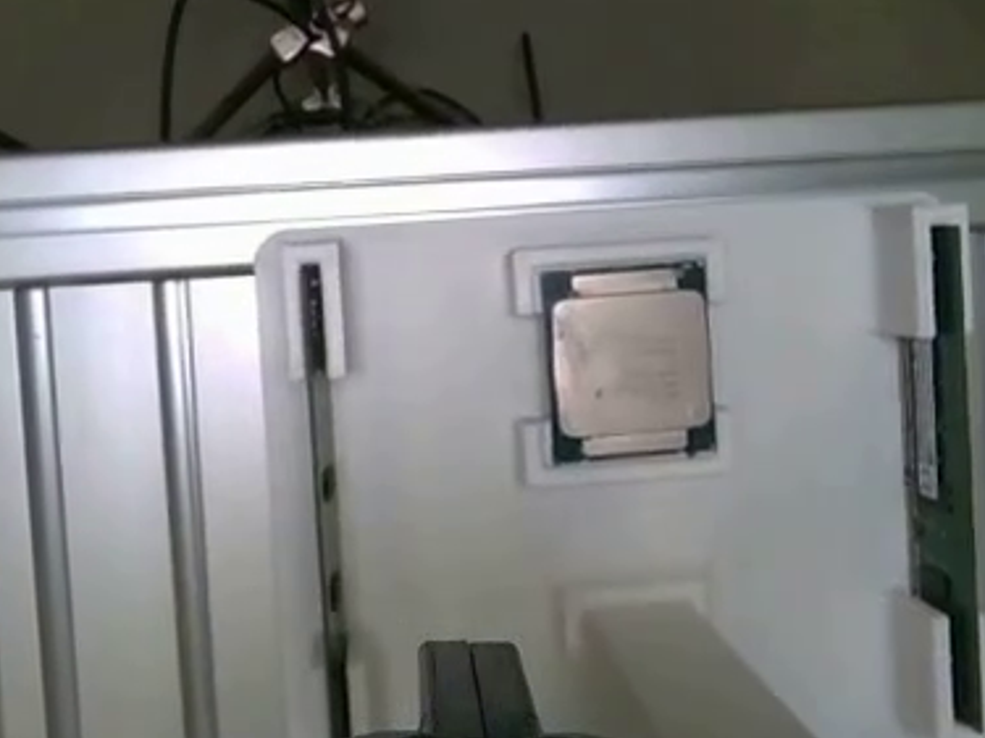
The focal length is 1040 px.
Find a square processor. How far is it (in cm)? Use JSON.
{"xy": [634, 326], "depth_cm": 27.9}
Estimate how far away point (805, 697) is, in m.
0.29
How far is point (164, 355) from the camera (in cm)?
29.6
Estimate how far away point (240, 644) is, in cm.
29.7
